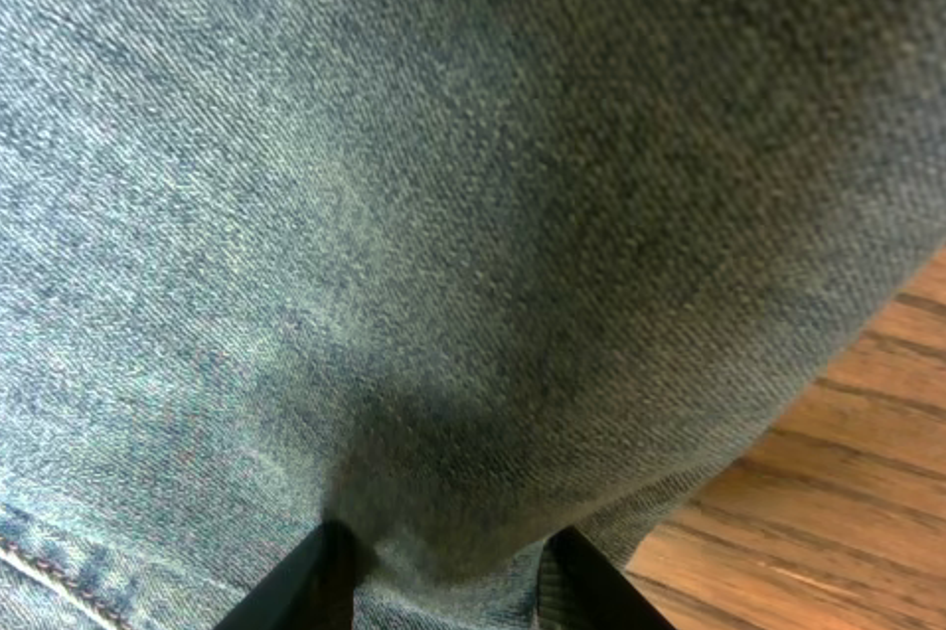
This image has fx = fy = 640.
[request] In the direction the gripper is pointing, how far off is the denim?
[reply] 0.8 centimeters
[request] Which vertical adjustment, up or down in the camera picture, aims the jaws straight at the denim?
A: up
B: down
[reply] A
[request] Need the left-right offset of the denim wrt the fingertips.
[reply] 0.6 centimeters to the left
